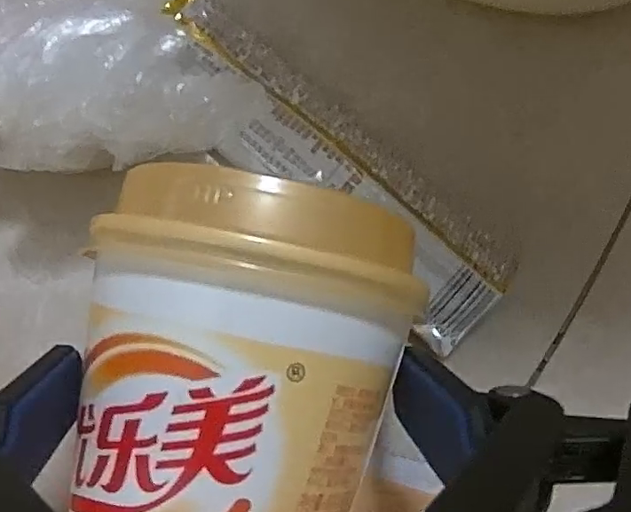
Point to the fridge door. I'd need a view that shows the fridge door, and this one doesn't.
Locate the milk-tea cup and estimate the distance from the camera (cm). column 248, row 342, 12.0 centimetres
